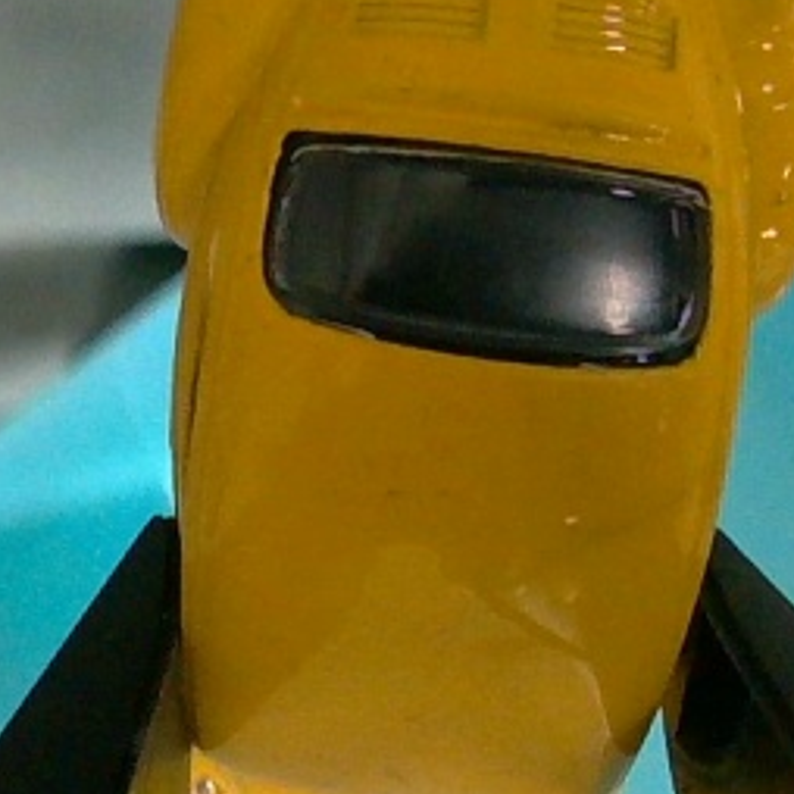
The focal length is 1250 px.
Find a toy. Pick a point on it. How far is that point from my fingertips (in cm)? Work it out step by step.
Where the fingertips would meet: pixel (395, 531), depth ≈ 10.2 cm
Toy: pixel (492, 311), depth ≈ 7.4 cm
Ahead = object depth - fingertip depth = 7.4 - 10.2 = -2.8 cm
Right of the fingertips ≈ 0.3 cm
Down from the fingertips ≈ -1.9 cm
Straight-line distance = √(ahead² + right² + down²) = √((-2.8)² + 0.3² + (-1.9)²) = 3.4 cm
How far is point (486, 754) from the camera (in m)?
0.082
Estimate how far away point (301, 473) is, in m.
0.077
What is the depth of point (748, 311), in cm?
7.8
